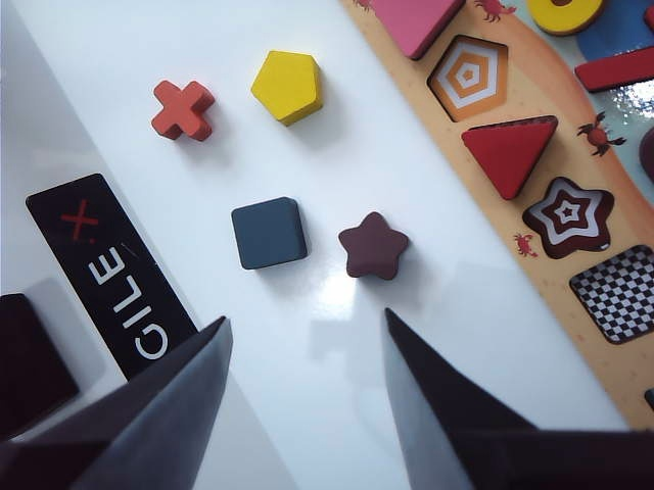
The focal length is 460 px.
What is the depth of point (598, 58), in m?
0.19
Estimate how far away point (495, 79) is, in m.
0.21
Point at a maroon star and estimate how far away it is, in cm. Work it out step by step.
Position in the image: (374, 246)
Edges: (346, 229), (397, 272)
Apparent size = sqrt((397 - 346)**2 + (272 - 229)**2) = 67 px
Actual size ~ 3.3 cm
Depth = focal length * actual size / apparent size = 460 * 3.3 / 67 = 22.7 cm
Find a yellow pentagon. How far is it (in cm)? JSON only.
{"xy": [288, 87], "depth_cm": 24.1}
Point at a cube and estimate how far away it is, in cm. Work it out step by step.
Position in the image: (269, 233)
Edges: (236, 240), (302, 226)
Apparent size = sqrt((302 - 236)**2 + (240 - 226)**2) = 67 px
Actual size ~ 3.6 cm
Depth = focal length * actual size / apparent size = 460 * 3.6 / 67 = 24.7 cm
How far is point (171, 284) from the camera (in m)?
0.31
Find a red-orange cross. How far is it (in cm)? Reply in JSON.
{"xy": [185, 110], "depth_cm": 25.3}
